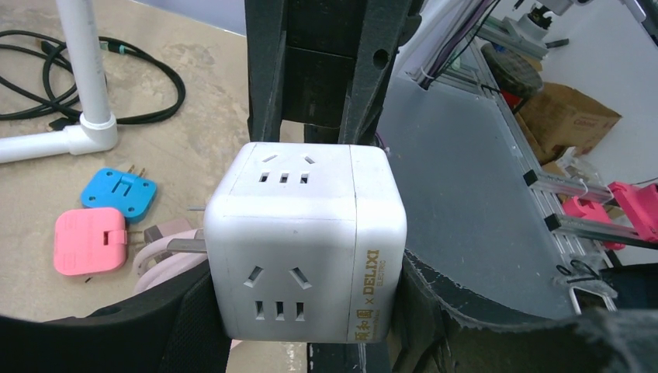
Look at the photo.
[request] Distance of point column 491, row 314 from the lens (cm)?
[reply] Around 6.5 cm
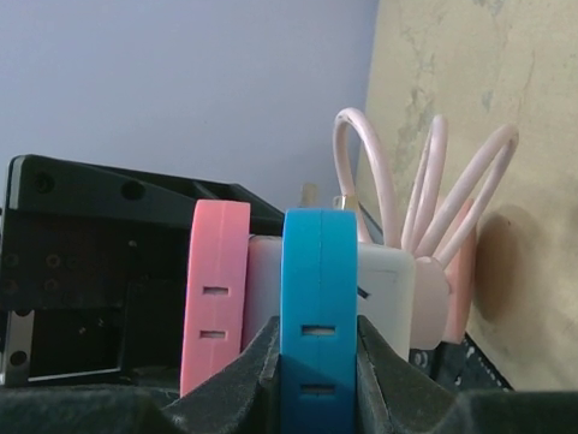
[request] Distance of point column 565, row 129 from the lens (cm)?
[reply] Around 29.6 cm
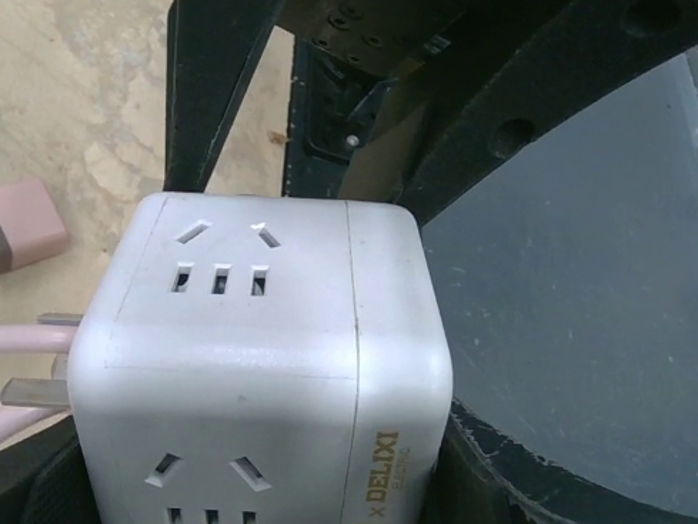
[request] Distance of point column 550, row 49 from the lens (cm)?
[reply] Around 10.5 cm
